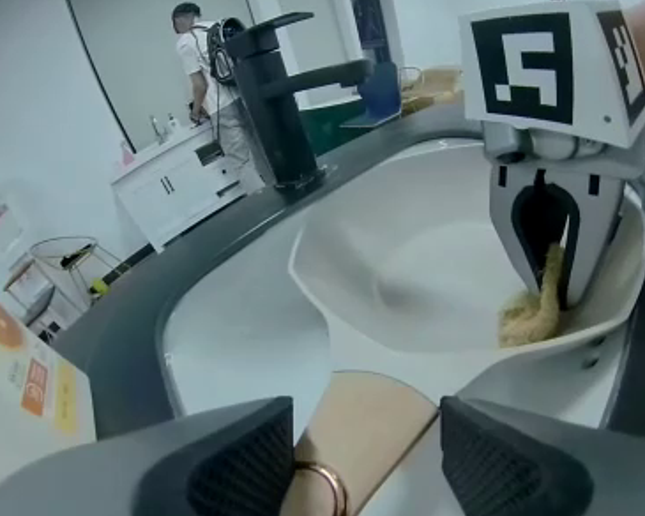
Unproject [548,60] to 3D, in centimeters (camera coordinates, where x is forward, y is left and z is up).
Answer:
(7.6, -9.4, 8.9)

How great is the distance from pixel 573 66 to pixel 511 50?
31 mm

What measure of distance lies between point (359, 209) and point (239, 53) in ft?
0.72

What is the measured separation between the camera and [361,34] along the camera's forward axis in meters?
2.91

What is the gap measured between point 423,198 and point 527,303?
20.2 centimetres

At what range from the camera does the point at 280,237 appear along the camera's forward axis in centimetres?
27.7

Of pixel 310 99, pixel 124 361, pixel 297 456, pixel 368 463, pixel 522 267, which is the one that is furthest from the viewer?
pixel 310 99

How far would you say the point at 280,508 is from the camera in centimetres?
7.2

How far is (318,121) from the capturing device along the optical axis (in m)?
2.18

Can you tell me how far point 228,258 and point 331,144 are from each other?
2.27 meters

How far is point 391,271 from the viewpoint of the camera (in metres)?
0.30

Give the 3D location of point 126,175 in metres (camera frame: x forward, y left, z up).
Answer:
(1.770, 1.463, 0.609)

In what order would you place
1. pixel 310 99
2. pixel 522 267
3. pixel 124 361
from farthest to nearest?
pixel 310 99 → pixel 124 361 → pixel 522 267

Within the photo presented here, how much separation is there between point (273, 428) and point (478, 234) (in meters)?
0.31

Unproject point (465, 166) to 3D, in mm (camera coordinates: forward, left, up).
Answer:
(306, -182, 121)

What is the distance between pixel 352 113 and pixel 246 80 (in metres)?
2.33

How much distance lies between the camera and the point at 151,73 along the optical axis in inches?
78.71

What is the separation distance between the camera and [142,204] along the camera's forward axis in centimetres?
191.0

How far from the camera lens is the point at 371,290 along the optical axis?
0.932 ft

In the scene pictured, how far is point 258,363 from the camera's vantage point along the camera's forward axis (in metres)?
0.18

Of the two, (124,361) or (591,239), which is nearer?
(591,239)

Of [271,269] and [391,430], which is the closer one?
[391,430]

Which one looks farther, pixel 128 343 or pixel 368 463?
pixel 128 343
